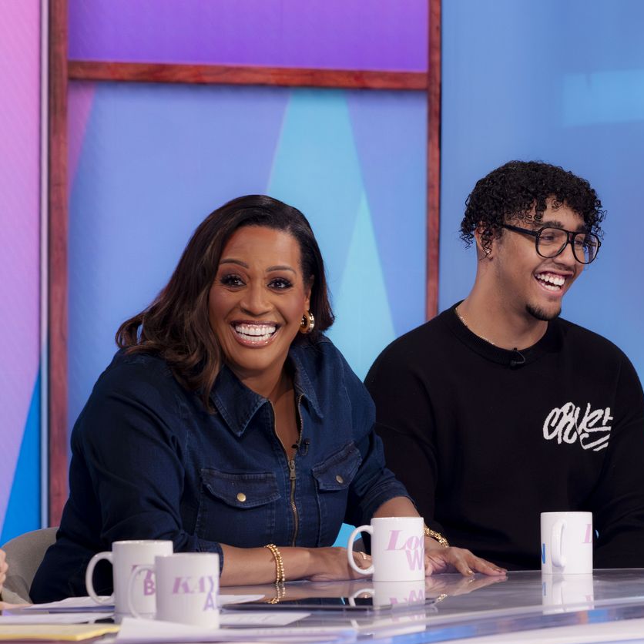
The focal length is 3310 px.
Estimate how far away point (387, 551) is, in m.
5.21
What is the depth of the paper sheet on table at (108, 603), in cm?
499.9
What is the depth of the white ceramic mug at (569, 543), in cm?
535.5
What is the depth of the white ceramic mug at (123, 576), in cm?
490.3
